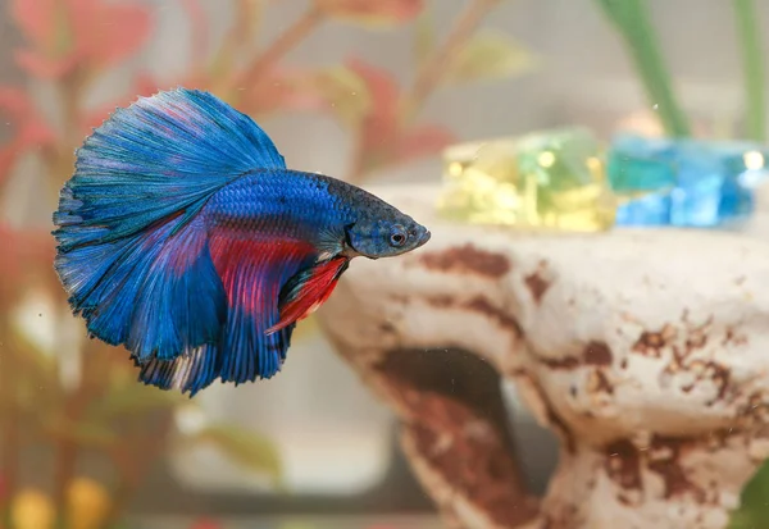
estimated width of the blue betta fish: 46 millimeters
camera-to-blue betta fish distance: 170 millimeters
